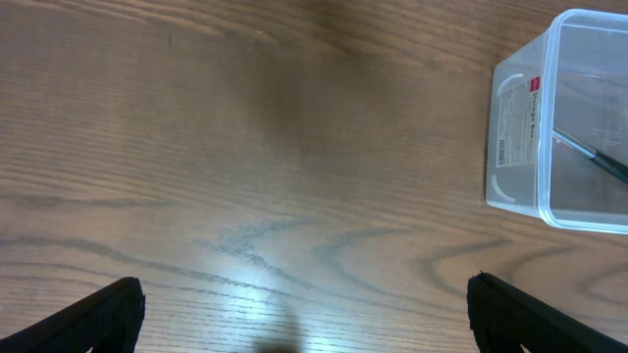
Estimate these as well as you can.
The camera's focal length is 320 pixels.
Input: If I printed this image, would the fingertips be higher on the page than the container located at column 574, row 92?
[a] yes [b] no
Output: b
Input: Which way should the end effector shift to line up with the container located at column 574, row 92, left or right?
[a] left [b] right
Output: b
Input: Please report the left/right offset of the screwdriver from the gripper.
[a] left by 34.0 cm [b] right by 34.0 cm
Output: b
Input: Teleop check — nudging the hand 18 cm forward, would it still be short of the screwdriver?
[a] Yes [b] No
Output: a
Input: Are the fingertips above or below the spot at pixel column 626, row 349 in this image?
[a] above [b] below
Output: a
